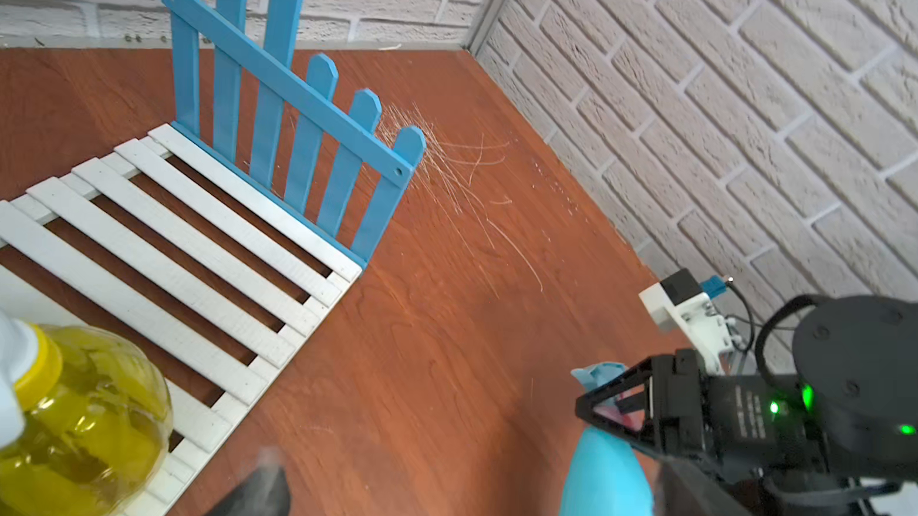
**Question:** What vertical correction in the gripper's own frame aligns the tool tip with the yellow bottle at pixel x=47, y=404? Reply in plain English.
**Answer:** The gripper's vertical error to the yellow bottle at pixel x=47, y=404, expressed in its own frame, is 1 in down.

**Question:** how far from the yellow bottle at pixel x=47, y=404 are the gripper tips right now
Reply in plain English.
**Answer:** From the fingertips, the distance to the yellow bottle at pixel x=47, y=404 comes to 6 in.

